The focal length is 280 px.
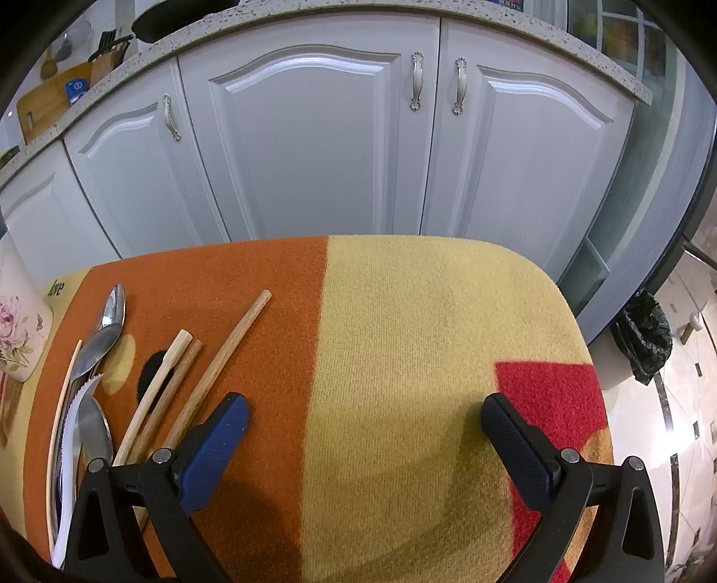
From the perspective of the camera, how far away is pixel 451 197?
19.53 inches

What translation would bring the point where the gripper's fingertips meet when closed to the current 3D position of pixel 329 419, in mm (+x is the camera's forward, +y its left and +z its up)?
(-23, 14, -5)

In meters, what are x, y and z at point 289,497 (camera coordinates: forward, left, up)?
(0.087, 0.027, -0.069)

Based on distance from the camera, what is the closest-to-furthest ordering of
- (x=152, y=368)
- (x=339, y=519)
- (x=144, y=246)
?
(x=339, y=519)
(x=152, y=368)
(x=144, y=246)

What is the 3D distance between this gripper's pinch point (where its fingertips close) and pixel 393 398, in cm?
2.2

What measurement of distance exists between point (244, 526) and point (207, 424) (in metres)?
0.045

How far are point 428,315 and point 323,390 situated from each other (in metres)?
0.064

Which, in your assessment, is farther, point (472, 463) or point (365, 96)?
point (365, 96)

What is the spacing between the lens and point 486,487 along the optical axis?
0.086 metres

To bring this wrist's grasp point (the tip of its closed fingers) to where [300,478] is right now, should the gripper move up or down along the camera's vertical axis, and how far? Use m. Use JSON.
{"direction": "down", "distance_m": 0.025}

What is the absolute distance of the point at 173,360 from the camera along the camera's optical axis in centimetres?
11.9

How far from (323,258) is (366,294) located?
39mm

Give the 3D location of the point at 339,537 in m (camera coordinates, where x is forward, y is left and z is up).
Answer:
(0.078, 0.008, -0.081)

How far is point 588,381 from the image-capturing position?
10.9 centimetres

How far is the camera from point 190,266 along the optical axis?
0.165 meters

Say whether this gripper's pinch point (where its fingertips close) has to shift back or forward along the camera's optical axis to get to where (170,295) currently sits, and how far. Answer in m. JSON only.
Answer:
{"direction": "forward", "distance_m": 0.020}

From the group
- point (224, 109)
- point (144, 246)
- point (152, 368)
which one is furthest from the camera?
point (144, 246)

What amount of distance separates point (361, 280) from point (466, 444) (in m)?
0.099

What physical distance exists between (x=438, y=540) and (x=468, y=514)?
0.015 m

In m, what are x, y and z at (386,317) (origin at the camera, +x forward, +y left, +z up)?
(0.136, -0.012, 0.000)

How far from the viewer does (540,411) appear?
103mm

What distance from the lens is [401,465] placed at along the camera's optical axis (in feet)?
0.311

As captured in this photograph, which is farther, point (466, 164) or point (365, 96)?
point (466, 164)

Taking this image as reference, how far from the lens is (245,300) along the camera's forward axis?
0.145m

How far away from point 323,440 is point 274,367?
0.041 meters

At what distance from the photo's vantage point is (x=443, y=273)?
153 millimetres

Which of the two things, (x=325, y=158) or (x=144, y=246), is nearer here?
(x=325, y=158)
